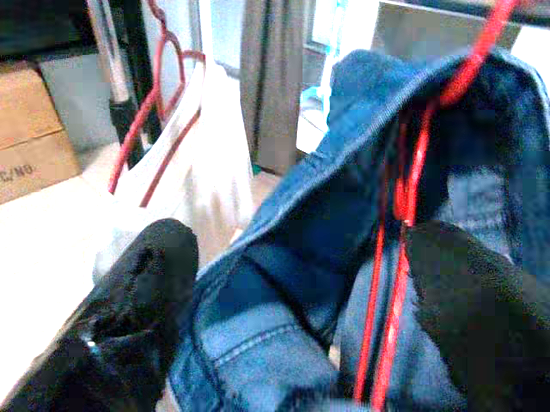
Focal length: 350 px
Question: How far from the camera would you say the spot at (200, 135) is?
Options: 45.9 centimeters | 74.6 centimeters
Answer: 45.9 centimeters

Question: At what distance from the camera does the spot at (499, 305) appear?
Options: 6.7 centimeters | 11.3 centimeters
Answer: 6.7 centimeters

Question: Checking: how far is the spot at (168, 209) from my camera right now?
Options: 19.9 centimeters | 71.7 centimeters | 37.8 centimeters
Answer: 37.8 centimeters

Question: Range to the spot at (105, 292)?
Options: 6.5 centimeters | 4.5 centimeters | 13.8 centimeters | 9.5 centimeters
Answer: 6.5 centimeters

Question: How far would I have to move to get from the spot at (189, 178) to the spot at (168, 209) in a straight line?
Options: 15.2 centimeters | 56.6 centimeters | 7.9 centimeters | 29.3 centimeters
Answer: 7.9 centimeters

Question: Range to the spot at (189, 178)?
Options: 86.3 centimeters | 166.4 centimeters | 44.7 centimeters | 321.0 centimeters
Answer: 44.7 centimeters

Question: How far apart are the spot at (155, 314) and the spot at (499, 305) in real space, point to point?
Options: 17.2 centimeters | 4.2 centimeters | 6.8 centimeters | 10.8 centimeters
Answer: 6.8 centimeters

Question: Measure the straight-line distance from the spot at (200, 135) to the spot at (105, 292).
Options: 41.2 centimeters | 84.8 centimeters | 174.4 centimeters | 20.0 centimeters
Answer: 41.2 centimeters

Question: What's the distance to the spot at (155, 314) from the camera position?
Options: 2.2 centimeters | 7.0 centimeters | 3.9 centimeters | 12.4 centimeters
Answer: 7.0 centimeters

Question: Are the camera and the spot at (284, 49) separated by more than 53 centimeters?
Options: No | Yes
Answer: Yes

